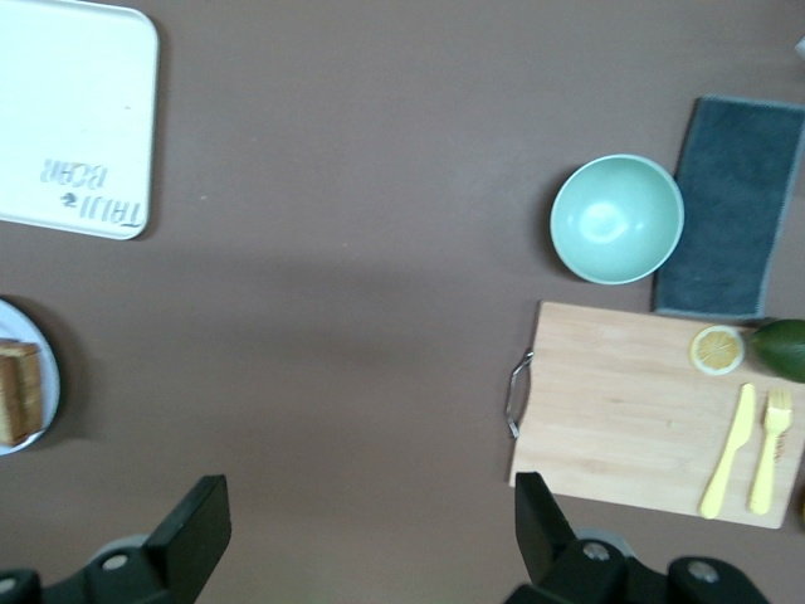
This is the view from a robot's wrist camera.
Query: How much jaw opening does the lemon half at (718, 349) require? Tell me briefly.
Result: 6.0cm or so.
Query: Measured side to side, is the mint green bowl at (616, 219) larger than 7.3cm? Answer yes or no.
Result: yes
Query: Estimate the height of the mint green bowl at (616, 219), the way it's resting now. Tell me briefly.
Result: It stands 4.6cm high.
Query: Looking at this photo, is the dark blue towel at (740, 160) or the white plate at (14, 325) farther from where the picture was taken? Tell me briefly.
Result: Farther: the white plate
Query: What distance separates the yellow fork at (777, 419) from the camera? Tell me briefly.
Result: It's about 55.9cm away.
